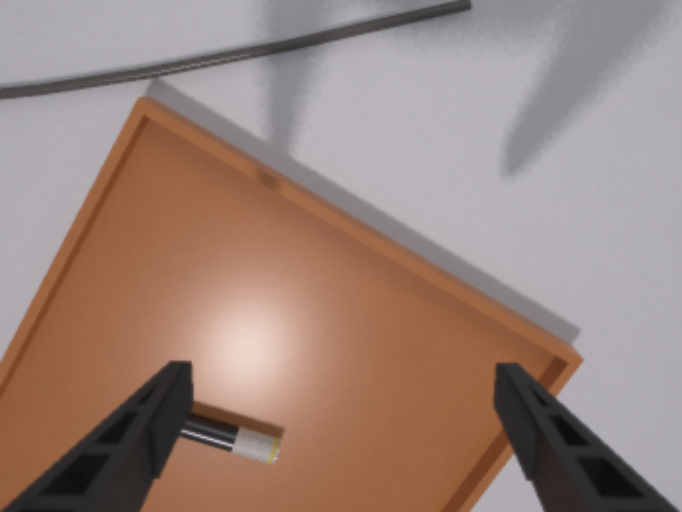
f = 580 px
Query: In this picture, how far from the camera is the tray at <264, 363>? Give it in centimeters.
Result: Around 25.0 centimeters.
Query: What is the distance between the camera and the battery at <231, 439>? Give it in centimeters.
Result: Around 25.0 centimeters.
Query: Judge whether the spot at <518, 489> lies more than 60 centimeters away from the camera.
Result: No.
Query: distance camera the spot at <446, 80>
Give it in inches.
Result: Around 8.5 inches.
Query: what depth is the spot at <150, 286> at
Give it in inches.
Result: Around 9.4 inches.
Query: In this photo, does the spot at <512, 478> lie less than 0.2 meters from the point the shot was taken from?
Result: No.
